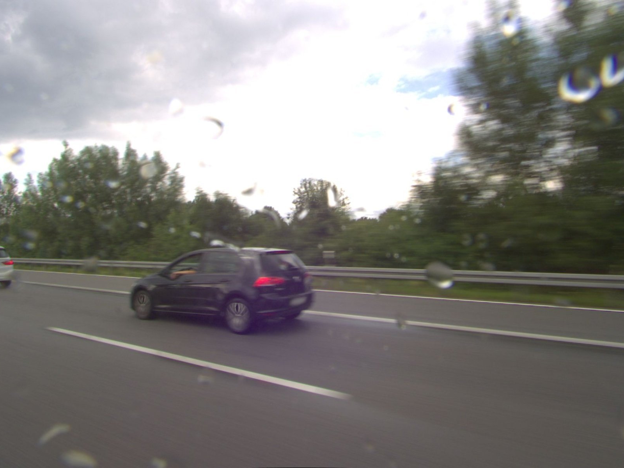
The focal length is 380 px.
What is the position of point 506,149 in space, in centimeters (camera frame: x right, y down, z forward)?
(718, -303, 1454)

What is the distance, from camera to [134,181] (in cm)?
2951

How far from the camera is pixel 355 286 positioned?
13552mm

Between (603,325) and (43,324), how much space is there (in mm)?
10665

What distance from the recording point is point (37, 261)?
2580 cm

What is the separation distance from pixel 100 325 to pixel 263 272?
3.57 meters

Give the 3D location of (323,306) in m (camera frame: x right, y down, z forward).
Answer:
(0.19, 1.14, 6.24)

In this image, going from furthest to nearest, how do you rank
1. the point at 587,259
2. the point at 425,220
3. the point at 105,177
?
the point at 105,177 → the point at 425,220 → the point at 587,259

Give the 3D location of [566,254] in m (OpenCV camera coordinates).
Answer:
(7.18, 0.57, 11.07)

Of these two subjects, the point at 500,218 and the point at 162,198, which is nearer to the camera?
the point at 500,218

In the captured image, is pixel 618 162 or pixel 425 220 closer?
pixel 618 162

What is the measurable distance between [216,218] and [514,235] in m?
14.2

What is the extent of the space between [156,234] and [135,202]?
2.70 m

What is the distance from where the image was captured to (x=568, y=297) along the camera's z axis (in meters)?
12.0

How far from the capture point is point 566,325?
23.8ft

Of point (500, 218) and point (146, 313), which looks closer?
point (146, 313)

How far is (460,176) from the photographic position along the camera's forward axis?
47.6 ft

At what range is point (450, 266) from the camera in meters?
14.0

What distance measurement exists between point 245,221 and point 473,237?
1202cm

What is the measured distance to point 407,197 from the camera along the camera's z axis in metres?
20.4

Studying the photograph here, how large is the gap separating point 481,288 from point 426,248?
222cm

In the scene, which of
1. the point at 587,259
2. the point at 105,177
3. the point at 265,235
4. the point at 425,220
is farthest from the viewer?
the point at 105,177

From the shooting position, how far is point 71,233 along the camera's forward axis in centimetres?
2720
